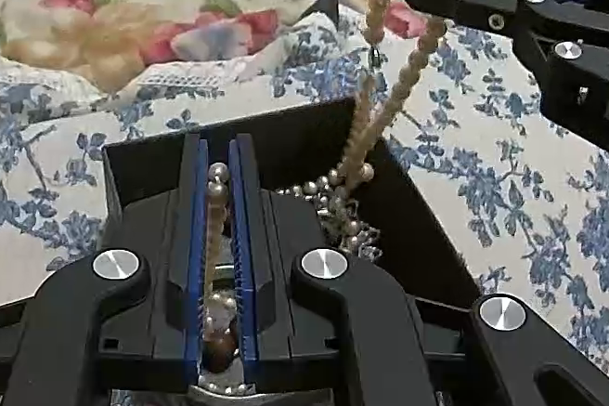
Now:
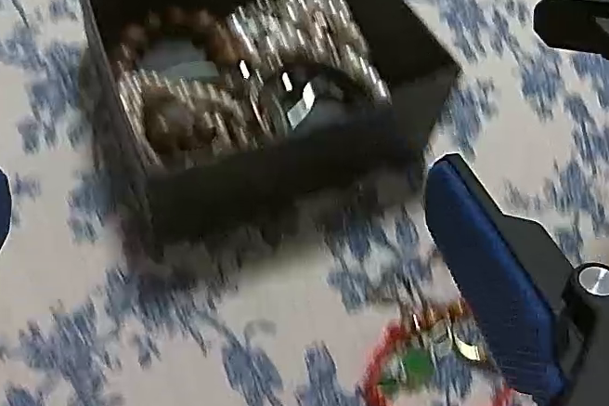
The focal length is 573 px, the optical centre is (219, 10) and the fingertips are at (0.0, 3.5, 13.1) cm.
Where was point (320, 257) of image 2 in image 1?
out of view
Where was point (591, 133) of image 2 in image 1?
[589, 316]
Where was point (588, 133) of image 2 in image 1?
[585, 316]
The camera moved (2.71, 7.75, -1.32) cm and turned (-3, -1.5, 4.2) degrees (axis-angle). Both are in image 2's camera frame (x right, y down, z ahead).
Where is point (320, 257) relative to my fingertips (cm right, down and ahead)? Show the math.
Same point in image 1: out of view, so can't triangulate
Estimated depth ≈ 20.7 cm
Right of the camera ≈ 4.0 cm
Down from the camera ≈ 9.7 cm
From the fingertips = (right, down, depth) - fingertips = (4.0, 9.7, 20.7) - (0.0, 3.5, 13.1) = (4.0, 6.2, 7.6) cm
Is that point where the fingertips would close? no
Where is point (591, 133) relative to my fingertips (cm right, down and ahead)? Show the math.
Same point in image 1: (589, 316)
Lens distortion: too large to triangulate
Estimated depth ≈ 25.1 cm
Right of the camera ≈ 19.7 cm
Down from the camera ≈ 6.5 cm
From the fingertips = (right, down, depth) - fingertips = (19.7, 6.5, 25.1) - (0.0, 3.5, 13.1) = (19.7, 3.0, 12.0) cm
Is that point where the fingertips would close? no
